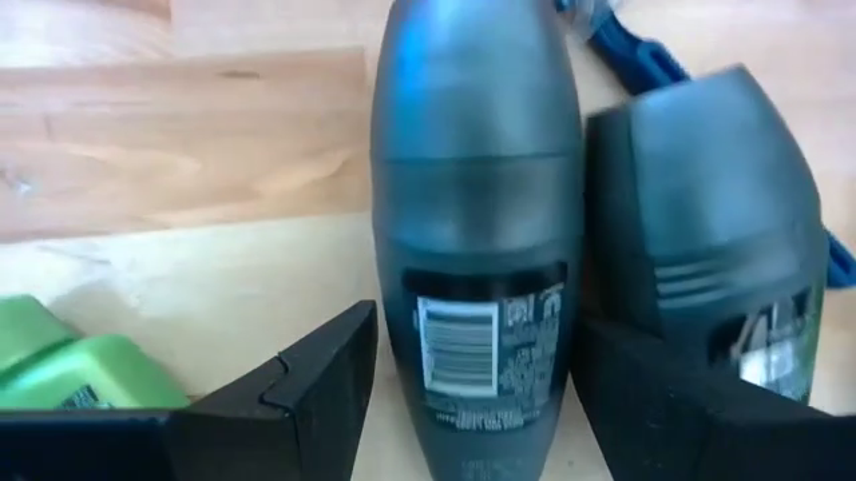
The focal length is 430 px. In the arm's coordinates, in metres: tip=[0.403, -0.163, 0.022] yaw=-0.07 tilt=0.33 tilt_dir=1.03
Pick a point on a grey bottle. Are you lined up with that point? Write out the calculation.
Grey bottle: pixel (472, 227)
Spot straight below the gripper: (471, 320)
Gap right in the image ≈ -0.007 m
Gap up in the image ≈ 0.024 m
Image right, in the arm's axes = (cos(yaw), sin(yaw)) = (cos(-0.07), sin(-0.07)) = (0.998, -0.070)
Image up, in the arm's axes = (-sin(yaw), cos(yaw)) = (0.070, 0.998)
Move = gap right × image right + gap up × image up = -0.007 × (0.998, -0.070) + 0.024 × (0.070, 0.998) = (-0.005, 0.024) m
New position = tip + move = (0.403, -0.163) + (-0.005, 0.024) = (0.398, -0.139) m
Length of the move = √((-0.005)² + 0.024²) = 0.025 m
Lined up (within 0.02 m)? 0.025 ≥ 0.02, so no
